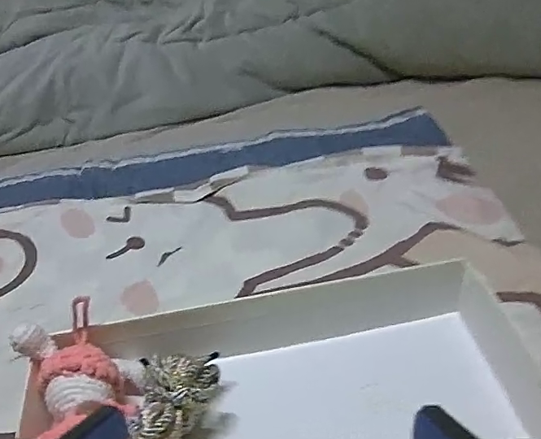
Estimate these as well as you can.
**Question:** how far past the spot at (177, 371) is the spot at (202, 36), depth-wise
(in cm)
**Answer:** 40.2 cm.

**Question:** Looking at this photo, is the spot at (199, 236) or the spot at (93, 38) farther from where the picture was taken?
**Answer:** The spot at (93, 38).

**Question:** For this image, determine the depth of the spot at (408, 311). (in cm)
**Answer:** 43.3 cm.

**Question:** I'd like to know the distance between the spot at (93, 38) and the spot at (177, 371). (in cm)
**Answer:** 56.0 cm.

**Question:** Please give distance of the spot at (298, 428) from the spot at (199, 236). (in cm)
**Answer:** 22.4 cm.

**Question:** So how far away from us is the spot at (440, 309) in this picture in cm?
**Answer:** 43.7 cm.

